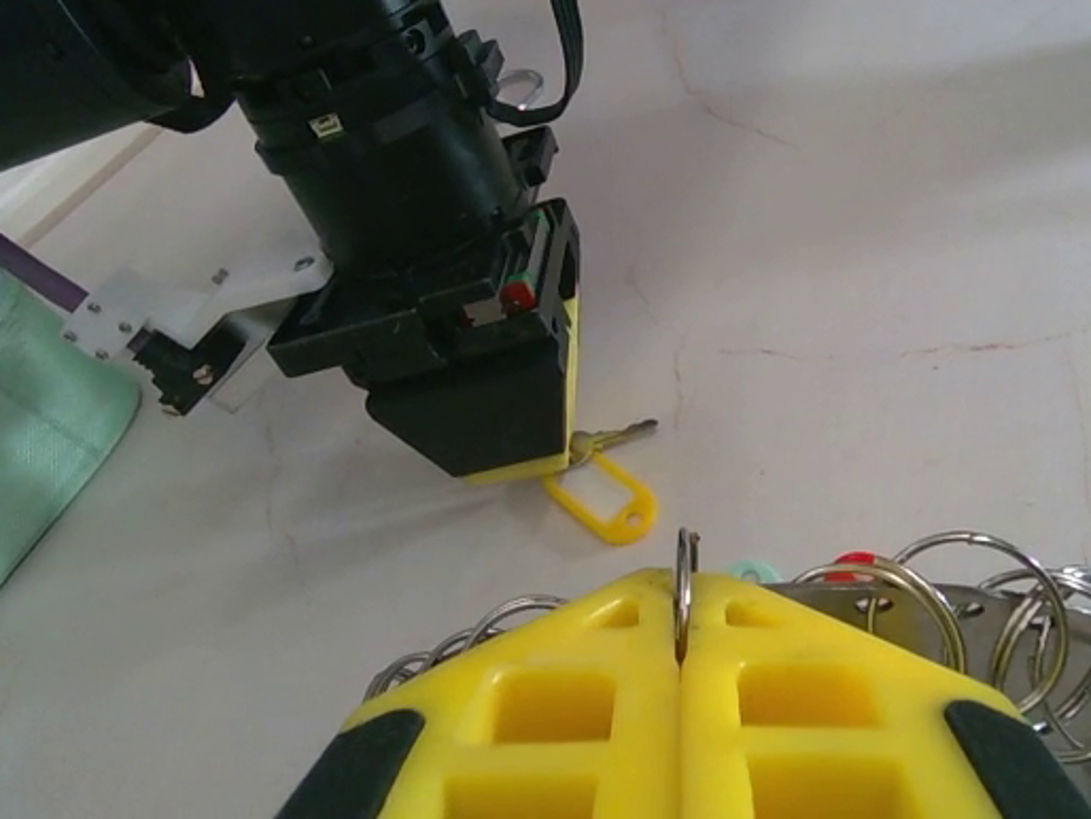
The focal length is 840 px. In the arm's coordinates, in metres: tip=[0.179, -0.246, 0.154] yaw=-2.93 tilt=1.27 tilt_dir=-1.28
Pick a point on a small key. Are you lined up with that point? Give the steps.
Small key: at (589, 442)
Where the gripper would land if lowered straight down: below the image
Offset right in the image ~ -0.072 m
Offset up in the image ~ 0.138 m
Image right, in the arm's axes = (cos(yaw), sin(yaw)) = (cos(-2.93), sin(-2.93)) = (-0.978, -0.210)
Image up, in the arm's axes = (-sin(yaw), cos(yaw)) = (0.210, -0.978)
Move = offset right * image right + offset up * image up = -0.072 * (-0.978, -0.210) + 0.138 * (0.210, -0.978) = (0.099, -0.120) m
Goal = tip + move = (0.179, -0.246) + (0.099, -0.120) = (0.278, -0.366) m
Distance to move = sqrt(0.099**2 + (-0.120)**2) = 0.156 m
Lined up (within 0.02 m)? 0.156 >= 0.02, so no
